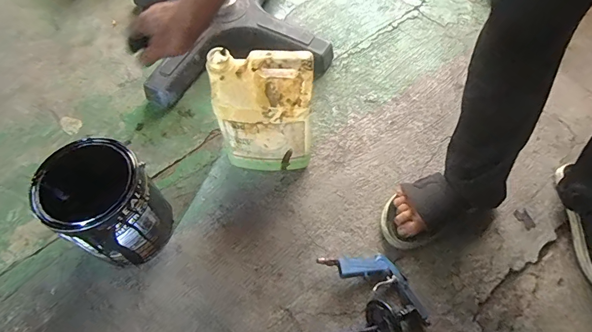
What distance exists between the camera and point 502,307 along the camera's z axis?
0.698 metres

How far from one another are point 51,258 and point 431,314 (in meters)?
0.720

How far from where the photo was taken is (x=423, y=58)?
99.8 cm

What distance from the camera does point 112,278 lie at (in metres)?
0.702

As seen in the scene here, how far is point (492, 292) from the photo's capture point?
0.707 metres

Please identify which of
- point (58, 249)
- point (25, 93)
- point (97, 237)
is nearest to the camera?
point (97, 237)

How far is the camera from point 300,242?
0.743m

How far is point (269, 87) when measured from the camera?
0.644m

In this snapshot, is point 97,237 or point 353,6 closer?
point 97,237

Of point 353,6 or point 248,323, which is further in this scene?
point 353,6

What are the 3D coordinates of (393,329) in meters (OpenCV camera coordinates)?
(0.164, 0.277, 0.636)

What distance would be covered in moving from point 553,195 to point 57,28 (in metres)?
1.291

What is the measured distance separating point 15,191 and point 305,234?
0.620 m

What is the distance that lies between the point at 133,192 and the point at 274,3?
2.483ft

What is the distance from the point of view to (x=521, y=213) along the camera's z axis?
0.785 m

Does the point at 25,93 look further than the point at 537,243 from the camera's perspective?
Yes

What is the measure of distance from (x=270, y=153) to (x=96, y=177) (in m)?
0.316

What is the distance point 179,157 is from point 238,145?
0.590 ft

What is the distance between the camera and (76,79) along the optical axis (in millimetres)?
936

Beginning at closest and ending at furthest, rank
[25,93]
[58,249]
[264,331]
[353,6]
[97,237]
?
[97,237], [264,331], [58,249], [25,93], [353,6]

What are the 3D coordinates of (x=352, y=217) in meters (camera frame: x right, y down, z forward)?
(0.116, 0.107, 0.771)

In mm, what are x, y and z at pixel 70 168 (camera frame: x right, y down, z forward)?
(-376, 5, 626)

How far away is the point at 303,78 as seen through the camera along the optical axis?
2.037 feet
